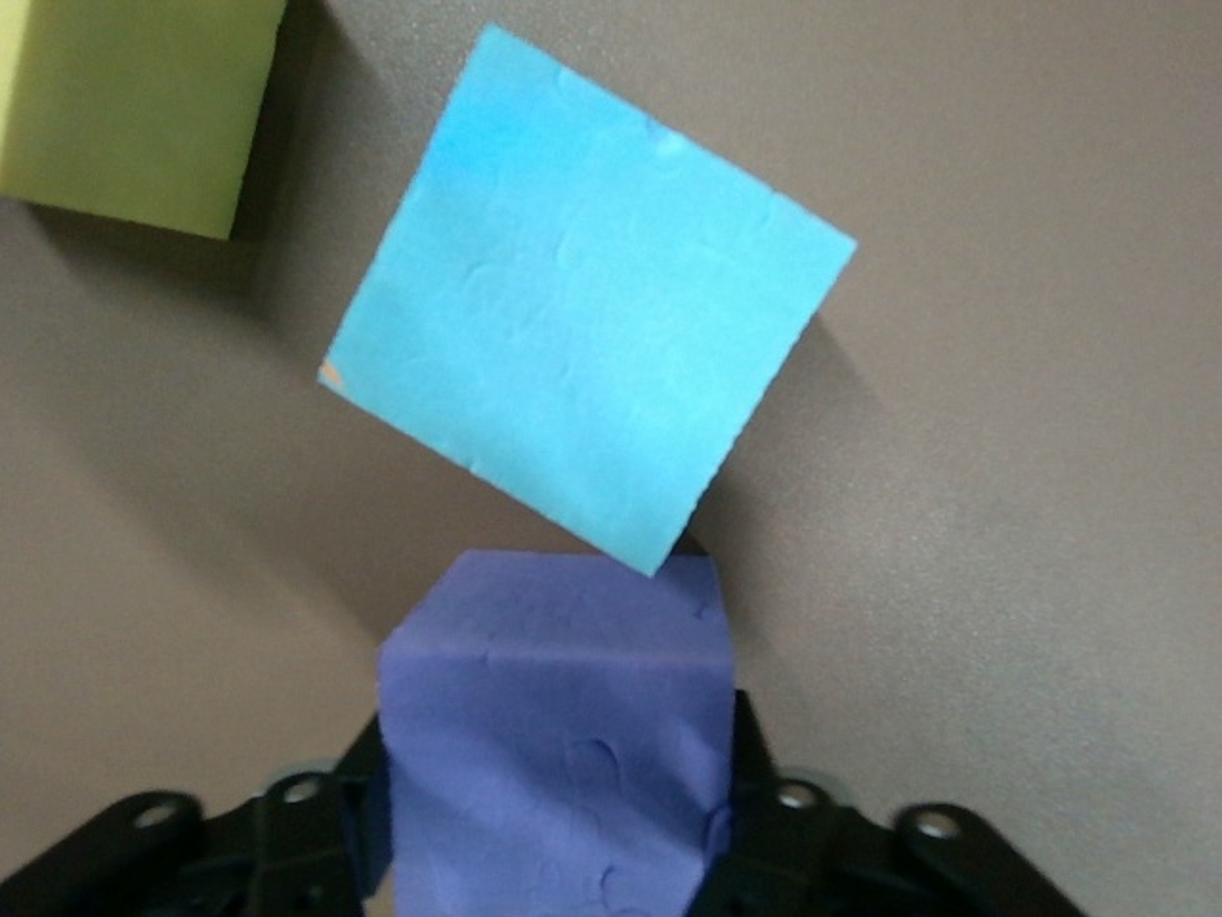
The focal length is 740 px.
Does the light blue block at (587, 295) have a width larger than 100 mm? No.
